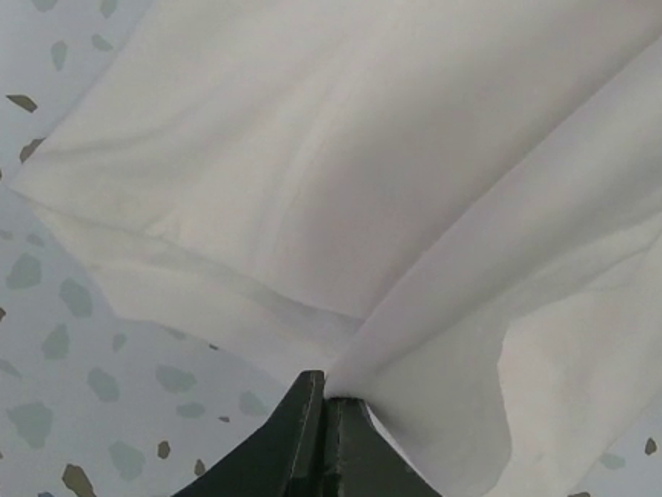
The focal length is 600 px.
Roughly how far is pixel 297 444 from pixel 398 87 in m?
0.17

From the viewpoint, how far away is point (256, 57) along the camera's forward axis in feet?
0.76

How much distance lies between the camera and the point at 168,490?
30.4cm

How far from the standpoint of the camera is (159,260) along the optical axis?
26.4 cm

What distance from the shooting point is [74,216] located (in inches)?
10.40

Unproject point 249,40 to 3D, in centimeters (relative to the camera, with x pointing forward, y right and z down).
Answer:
(23.1, -3.0, -7.8)

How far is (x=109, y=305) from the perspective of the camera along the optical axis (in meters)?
0.28

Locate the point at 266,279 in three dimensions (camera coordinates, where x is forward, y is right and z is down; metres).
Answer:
(0.259, -0.027, 0.013)

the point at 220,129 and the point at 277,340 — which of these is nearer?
the point at 220,129

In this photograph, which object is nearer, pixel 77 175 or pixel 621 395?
pixel 621 395

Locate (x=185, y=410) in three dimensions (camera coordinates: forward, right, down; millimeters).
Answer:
(287, -70, 78)

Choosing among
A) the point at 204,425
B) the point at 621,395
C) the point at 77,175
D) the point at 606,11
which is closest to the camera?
the point at 606,11

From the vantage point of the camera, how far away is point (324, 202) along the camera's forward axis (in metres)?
0.24

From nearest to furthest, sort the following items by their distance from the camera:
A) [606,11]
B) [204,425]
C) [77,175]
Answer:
1. [606,11]
2. [77,175]
3. [204,425]

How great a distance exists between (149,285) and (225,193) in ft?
0.19

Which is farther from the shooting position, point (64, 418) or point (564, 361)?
point (64, 418)

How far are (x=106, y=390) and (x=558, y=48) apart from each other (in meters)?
0.25

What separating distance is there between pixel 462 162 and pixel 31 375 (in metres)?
0.23

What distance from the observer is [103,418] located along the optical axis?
0.29m

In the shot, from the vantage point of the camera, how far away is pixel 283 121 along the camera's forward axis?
0.24m

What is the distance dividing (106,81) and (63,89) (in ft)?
0.06

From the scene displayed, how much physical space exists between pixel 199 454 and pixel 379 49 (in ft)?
0.68

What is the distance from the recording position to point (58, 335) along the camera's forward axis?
28.4 cm
